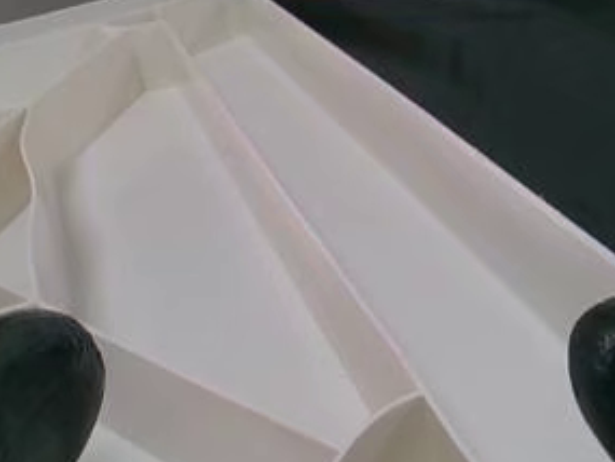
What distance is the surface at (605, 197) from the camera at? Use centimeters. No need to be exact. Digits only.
25
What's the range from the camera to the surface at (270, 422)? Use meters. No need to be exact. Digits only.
0.15
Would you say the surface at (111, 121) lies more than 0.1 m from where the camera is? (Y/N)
Y
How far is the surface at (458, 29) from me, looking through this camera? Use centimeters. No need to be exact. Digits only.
39
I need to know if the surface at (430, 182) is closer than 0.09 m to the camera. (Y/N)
N
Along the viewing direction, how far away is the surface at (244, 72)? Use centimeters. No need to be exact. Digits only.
37
